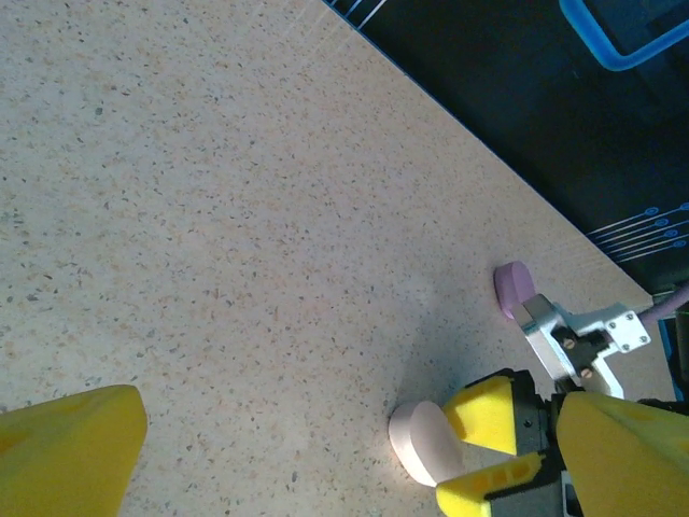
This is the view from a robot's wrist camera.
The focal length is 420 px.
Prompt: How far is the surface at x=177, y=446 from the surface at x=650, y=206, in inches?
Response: approx. 27.5 inches

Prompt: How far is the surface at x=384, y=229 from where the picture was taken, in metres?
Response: approx. 0.355 metres

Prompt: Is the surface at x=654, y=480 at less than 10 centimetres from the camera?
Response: yes

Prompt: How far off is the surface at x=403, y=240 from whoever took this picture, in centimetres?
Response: approx. 36.6 centimetres

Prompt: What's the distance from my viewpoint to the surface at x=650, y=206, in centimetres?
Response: approx. 61.6 centimetres

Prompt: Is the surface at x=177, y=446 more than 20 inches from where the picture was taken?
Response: no

